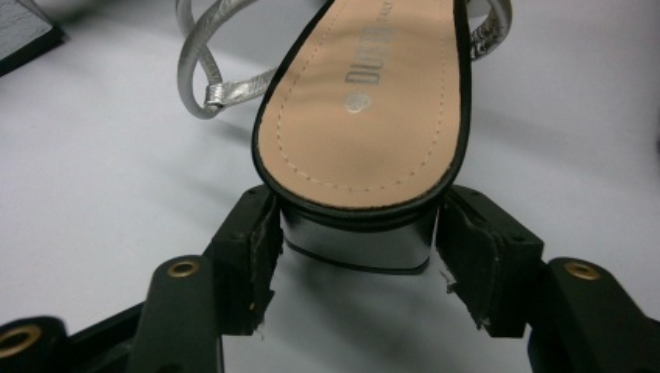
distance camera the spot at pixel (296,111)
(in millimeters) 80
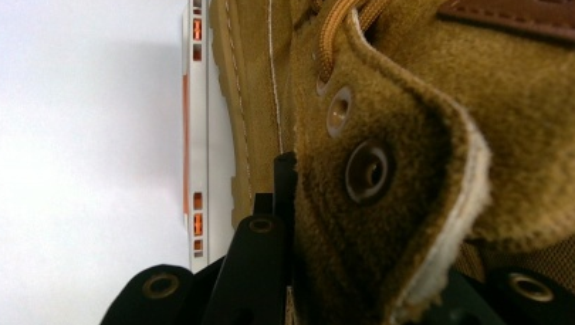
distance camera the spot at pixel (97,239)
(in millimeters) 304
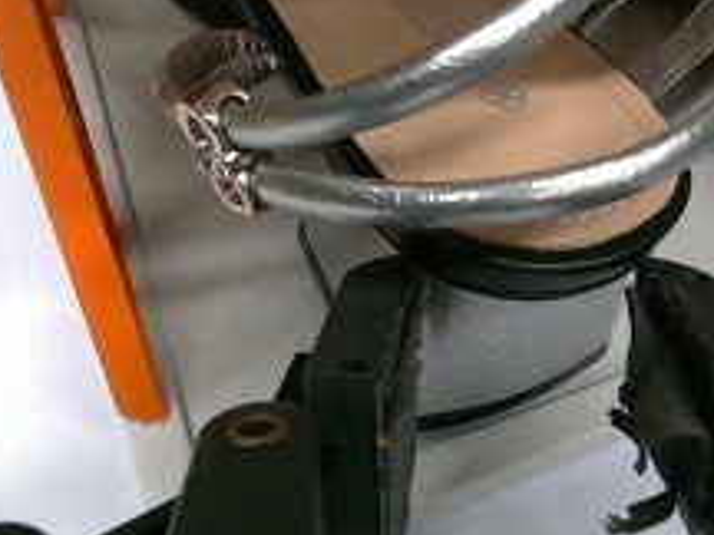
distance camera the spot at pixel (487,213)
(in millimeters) 73
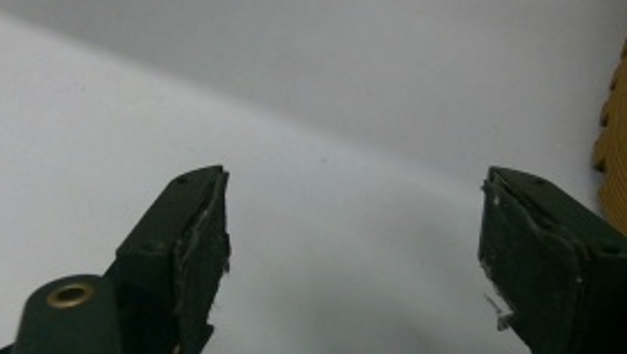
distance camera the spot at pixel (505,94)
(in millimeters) 165
